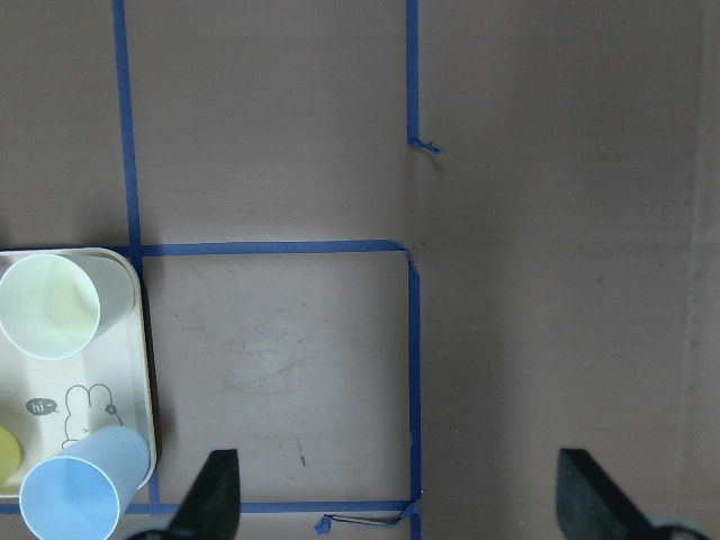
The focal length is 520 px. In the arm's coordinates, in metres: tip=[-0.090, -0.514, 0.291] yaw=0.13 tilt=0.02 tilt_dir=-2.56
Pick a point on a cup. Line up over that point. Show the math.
Cup: pixel (61, 300)
Where the gripper would land: (383, 299)
Offset right in the picture ≈ -0.281 m
Offset up in the picture ≈ 0.000 m
Picture right, in the arm's axes = (cos(yaw), sin(yaw)) = (cos(0.13), sin(0.13)) = (0.992, 0.130)
Picture up, in the arm's axes = (-sin(yaw), cos(yaw)) = (-0.130, 0.992)
Move = offset right * picture right + offset up * picture up = -0.281 * (0.992, 0.130) + 0.000 * (-0.130, 0.992) = (-0.279, -0.037) m
Target = tip + move = (-0.090, -0.514) + (-0.279, -0.037) = (-0.369, -0.551) m
Length of the move = sqrt((-0.279)^2 + (-0.037)^2) = 0.281 m
Already lined up (within 0.02 m)? 0.281 >= 0.02, so no
